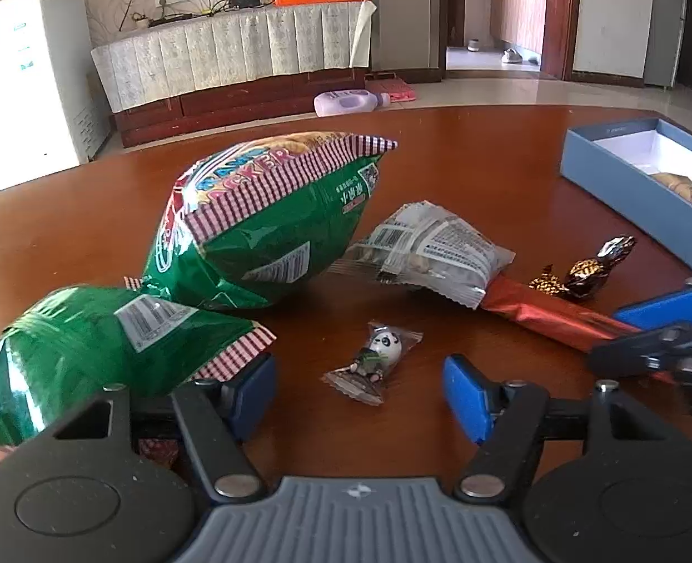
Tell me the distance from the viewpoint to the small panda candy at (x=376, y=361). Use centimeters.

About 18 centimeters

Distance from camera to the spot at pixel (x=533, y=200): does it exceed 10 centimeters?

Yes

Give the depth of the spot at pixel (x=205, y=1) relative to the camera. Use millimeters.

About 1685 millimeters

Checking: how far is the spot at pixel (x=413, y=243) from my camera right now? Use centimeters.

About 19 centimeters

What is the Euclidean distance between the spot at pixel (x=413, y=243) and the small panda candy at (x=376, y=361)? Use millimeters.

About 56 millimeters

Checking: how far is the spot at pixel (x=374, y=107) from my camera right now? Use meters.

About 1.73 meters

